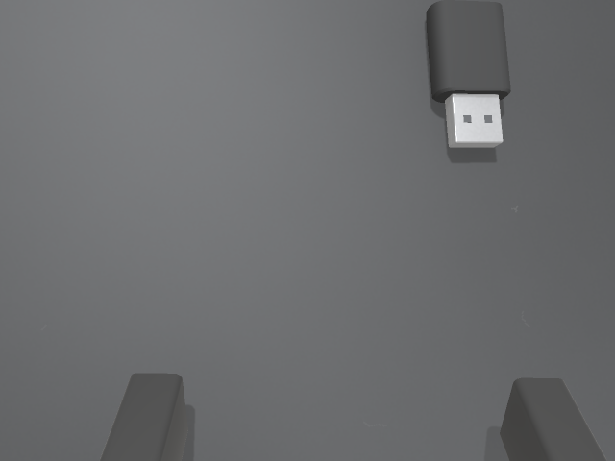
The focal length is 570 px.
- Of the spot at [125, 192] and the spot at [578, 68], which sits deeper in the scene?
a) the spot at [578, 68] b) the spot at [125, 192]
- a) the spot at [578, 68]
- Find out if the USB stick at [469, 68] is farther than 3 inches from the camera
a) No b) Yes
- b) Yes
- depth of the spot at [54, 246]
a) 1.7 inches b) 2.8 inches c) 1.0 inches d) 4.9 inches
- d) 4.9 inches
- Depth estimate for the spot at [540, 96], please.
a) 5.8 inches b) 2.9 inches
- a) 5.8 inches
